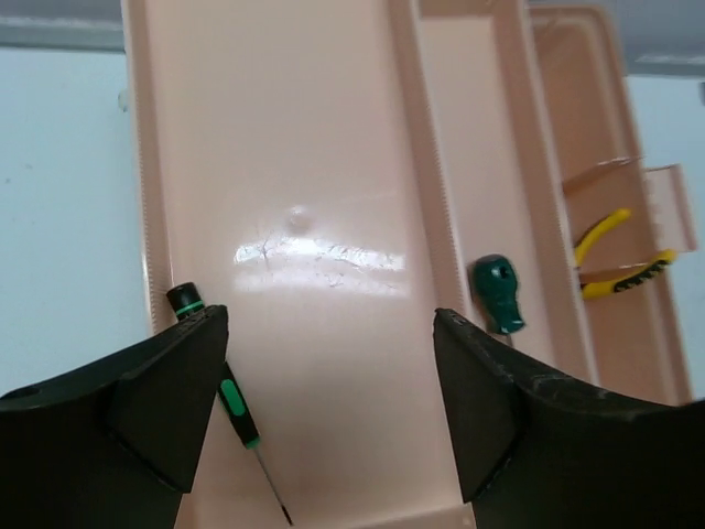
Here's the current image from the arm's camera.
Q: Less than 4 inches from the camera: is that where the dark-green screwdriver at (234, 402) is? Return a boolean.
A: False
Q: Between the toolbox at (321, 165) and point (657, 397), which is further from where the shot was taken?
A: Point (657, 397).
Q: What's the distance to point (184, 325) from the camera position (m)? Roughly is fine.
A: 0.12 meters.
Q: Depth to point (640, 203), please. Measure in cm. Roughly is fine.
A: 42 centimeters.
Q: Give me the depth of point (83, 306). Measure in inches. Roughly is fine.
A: 17 inches.
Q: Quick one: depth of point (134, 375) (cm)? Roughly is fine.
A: 9 centimeters.
